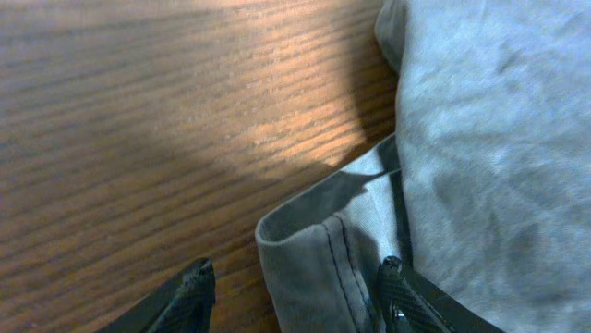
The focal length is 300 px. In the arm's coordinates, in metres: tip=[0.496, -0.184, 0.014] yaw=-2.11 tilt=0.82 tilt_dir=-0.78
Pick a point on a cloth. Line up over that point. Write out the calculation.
Cloth: pixel (481, 192)
Where the gripper would land: (294, 273)
Error right in the image ≈ 0.050 m
Error up in the image ≈ 0.023 m
Image right, in the arm's axes = (cos(yaw), sin(yaw)) = (cos(-2.11), sin(-2.11)) = (-0.513, -0.858)
Image up, in the arm's axes = (-sin(yaw), cos(yaw)) = (0.858, -0.513)
Move = error right · image right + error up · image up = 0.050 · (-0.513, -0.858) + 0.023 · (0.858, -0.513) = (-0.006, -0.055) m
New position = tip + move = (0.496, -0.184) + (-0.006, -0.055) = (0.490, -0.239) m
Length of the move = √((-0.006)² + (-0.055)²) = 0.055 m
Lined up before moving (within 0.02 m)? 0.055 ≥ 0.02, so no
